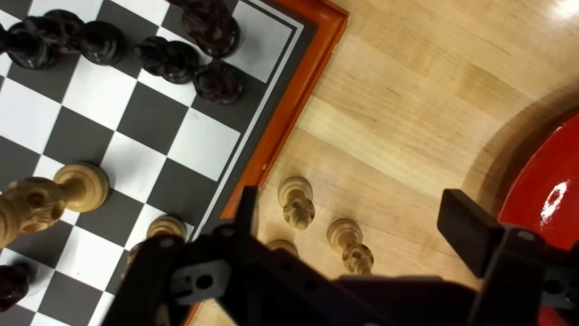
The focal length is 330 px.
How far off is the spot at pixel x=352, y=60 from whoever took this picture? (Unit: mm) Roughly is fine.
247 mm
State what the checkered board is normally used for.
Playing chess
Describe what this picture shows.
A black gripper is seen over a light wooden surface with a chess board holding dark and light pieces on the left, a few light pieces beside it, and a shiny red object at the right edge.
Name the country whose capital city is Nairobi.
Nairobi is the capital of Kenya.
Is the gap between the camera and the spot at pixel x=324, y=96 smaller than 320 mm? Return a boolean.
True
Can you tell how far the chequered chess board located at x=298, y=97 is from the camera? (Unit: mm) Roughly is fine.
236 mm
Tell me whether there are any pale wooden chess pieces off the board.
Yes, some pale wooden chess pieces are on the wooden surface beside the board.
